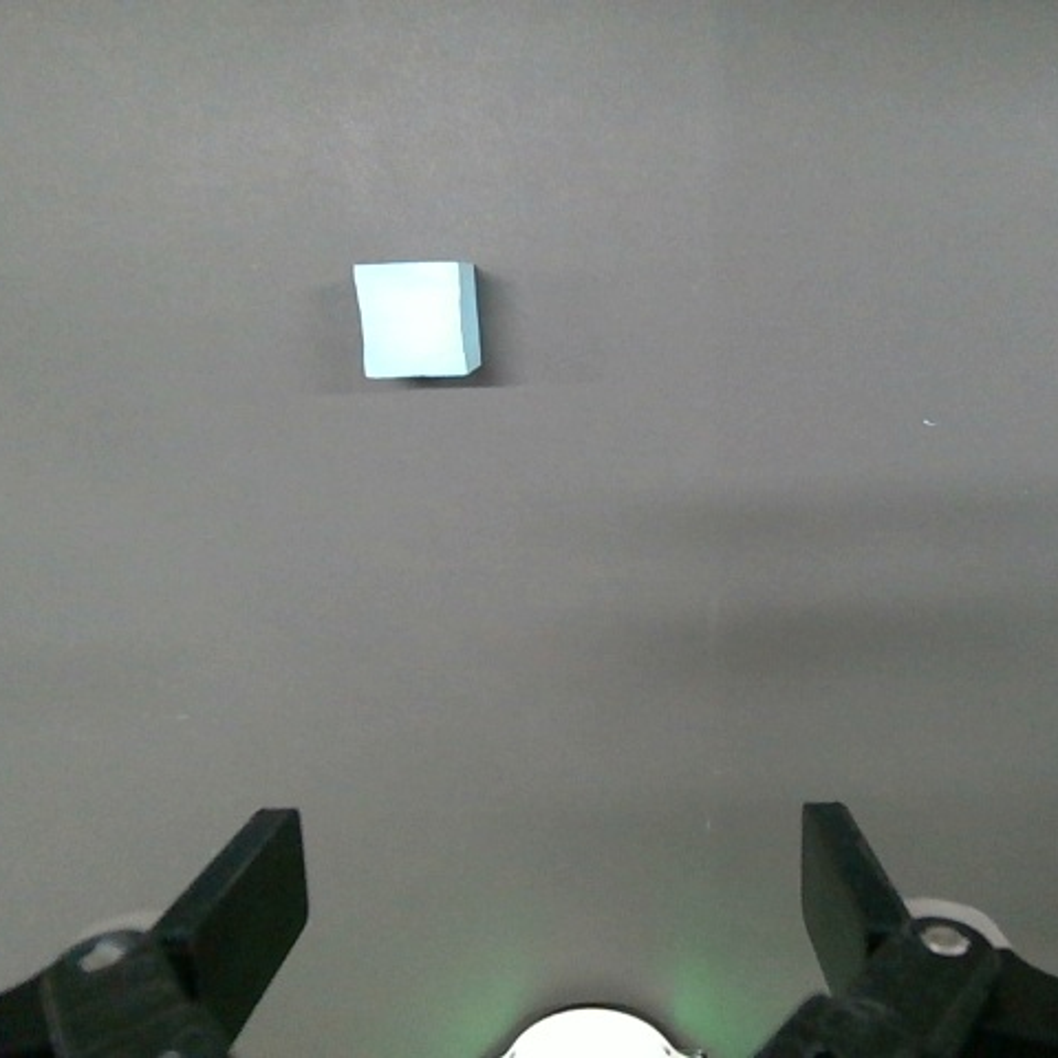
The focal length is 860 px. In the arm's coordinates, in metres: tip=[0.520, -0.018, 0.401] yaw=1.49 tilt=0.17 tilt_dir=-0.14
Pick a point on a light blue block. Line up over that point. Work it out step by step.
Light blue block: at (415, 303)
Where the gripper would land: (600, 474)
Error right in the picture: about -0.100 m
Error up in the picture: about 0.109 m
Picture right, in the arm's axes = (cos(yaw), sin(yaw)) = (cos(1.49), sin(1.49)) = (0.081, 0.997)
Picture up, in the arm's axes = (-sin(yaw), cos(yaw)) = (-0.997, 0.081)
Move = error right * picture right + error up * picture up = -0.100 * (0.081, 0.997) + 0.109 * (-0.997, 0.081) = (-0.117, -0.091) m
Goal = tip + move = (0.520, -0.018) + (-0.117, -0.091) = (0.403, -0.109) m
Distance to move = sqrt((-0.117)^2 + (-0.091)^2) = 0.148 m
Lined up already (within 0.02 m)? 0.148 >= 0.02, so no
